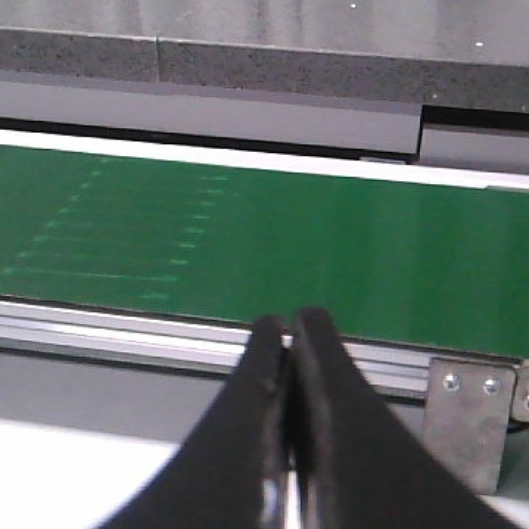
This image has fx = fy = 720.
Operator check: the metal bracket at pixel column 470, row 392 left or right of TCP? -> Right, I think.
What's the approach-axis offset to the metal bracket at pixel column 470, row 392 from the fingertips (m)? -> Still 0.147 m.
